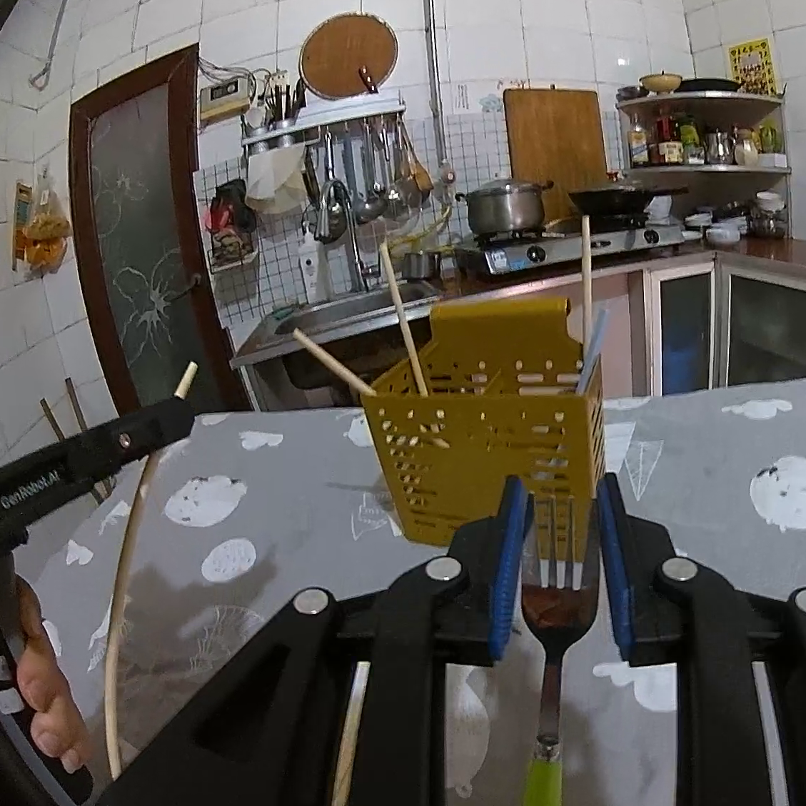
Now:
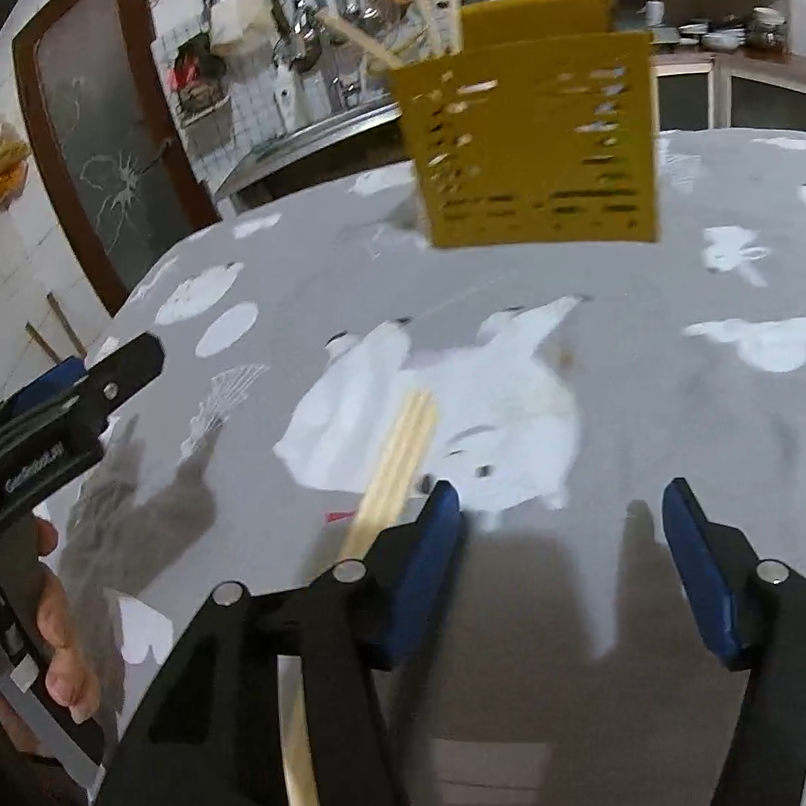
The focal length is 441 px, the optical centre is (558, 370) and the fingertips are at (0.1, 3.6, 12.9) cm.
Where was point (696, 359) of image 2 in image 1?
[596, 699]
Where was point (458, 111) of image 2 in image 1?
[420, 445]
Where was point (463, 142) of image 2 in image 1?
[425, 470]
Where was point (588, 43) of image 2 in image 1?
[528, 405]
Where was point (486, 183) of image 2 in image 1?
[445, 505]
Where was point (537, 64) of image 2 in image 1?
[485, 417]
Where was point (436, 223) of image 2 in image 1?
[406, 520]
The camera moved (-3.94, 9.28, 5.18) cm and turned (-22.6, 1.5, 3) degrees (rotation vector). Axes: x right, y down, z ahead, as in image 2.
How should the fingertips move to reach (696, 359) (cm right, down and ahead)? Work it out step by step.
Match in image 1: (596, 699)
Lens distortion: too large to triangulate
Depth by eye ≈ 18.5 cm
Right of the camera ≈ 6.0 cm
Down from the camera ≈ -0.5 cm
From the fingertips = (right, down, depth) - fingertips = (6.0, -0.5, 18.5) - (0.1, 3.6, 12.9) = (5.9, -4.1, 5.6) cm
If I closed now, would that point be between the fingertips? no
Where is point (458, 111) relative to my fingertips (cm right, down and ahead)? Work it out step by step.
Match in image 1: (420, 445)
Lens distortion: too large to triangulate
Depth by eye ≈ 21.6 cm
Right of the camera ≈ -5.7 cm
Down from the camera ≈ -14.9 cm
From the fingertips = (right, down, depth) - fingertips = (-5.7, -14.9, 21.6) - (0.1, 3.6, 12.9) = (-5.8, -18.5, 8.7) cm
If I closed now, would that point be between the fingertips? no
